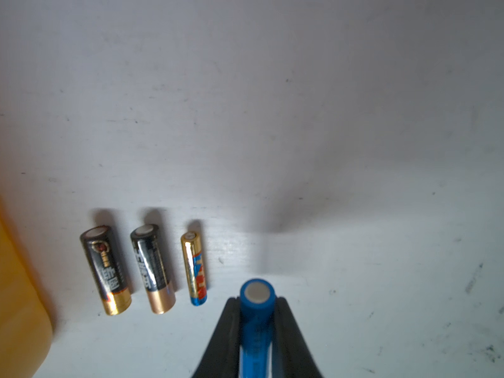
**Question:** camera image wise should i go up or down to be aiming at the blue battery
**Answer:** Up, in the image.

**Question:** Exercise: find the lateral displacement from the fingertips to the blue battery.
**Answer:** From here, 0.2 cm right.

